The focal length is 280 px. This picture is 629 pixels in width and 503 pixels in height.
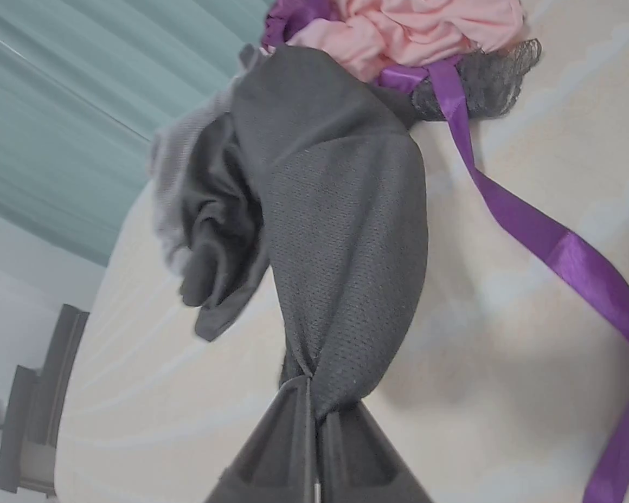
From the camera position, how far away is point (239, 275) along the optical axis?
24.4 centimetres

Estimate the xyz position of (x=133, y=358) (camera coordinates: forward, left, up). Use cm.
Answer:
(39.6, 29.5, -17.8)

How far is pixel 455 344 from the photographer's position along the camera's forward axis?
0.12 meters

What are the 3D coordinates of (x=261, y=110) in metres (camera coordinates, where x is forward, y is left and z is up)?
(0.190, 0.039, 0.103)

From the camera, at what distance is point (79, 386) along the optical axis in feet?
2.21

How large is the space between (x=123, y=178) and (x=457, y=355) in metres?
2.09

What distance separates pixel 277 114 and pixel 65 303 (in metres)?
2.88

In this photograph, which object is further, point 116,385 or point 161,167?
point 116,385

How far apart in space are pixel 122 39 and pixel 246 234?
1.51m

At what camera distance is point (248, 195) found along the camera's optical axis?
0.25 meters

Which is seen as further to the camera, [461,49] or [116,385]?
[116,385]

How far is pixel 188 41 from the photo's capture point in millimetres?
1057

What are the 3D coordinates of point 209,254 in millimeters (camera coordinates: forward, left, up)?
(239, 93, -3)

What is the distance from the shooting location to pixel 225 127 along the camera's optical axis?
257 millimetres

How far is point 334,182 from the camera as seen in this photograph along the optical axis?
12.9cm

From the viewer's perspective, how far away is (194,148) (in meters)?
0.26

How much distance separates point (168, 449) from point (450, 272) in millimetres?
307

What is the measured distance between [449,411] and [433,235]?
0.09 meters

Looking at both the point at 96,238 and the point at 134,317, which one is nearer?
the point at 134,317

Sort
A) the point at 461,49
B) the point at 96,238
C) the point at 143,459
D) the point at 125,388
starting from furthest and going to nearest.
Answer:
the point at 96,238 > the point at 125,388 > the point at 143,459 > the point at 461,49

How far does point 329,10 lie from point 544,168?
0.20 m

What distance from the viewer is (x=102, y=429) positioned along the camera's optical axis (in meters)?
0.40

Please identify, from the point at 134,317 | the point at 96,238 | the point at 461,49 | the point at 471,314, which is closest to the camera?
the point at 471,314
